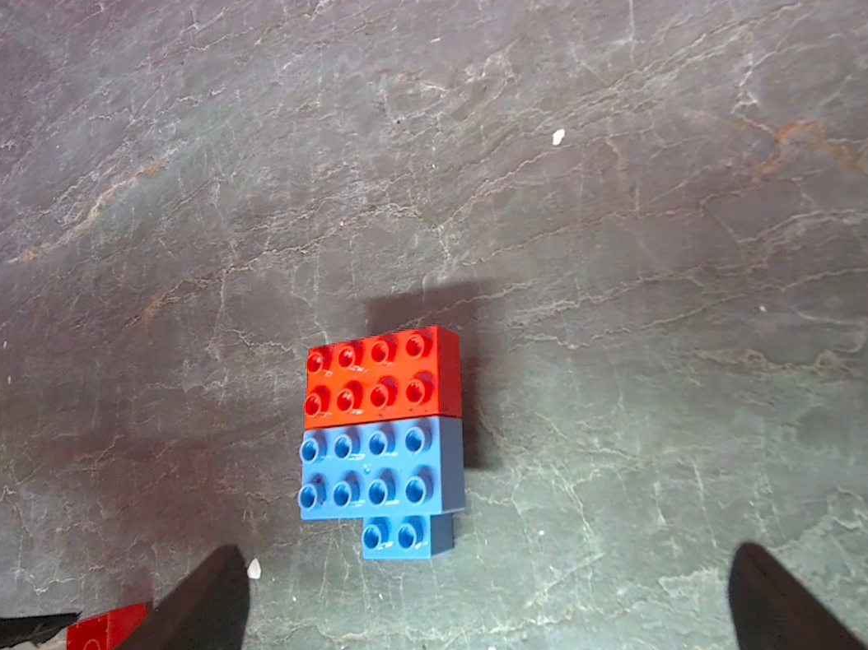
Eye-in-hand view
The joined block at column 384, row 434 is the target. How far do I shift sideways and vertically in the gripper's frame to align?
It's 40 mm left and 57 mm down.
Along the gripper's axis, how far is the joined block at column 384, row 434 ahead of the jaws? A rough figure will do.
About 96 mm.
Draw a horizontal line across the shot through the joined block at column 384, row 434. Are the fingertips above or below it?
In the shot, the fingertips are below the joined block at column 384, row 434.
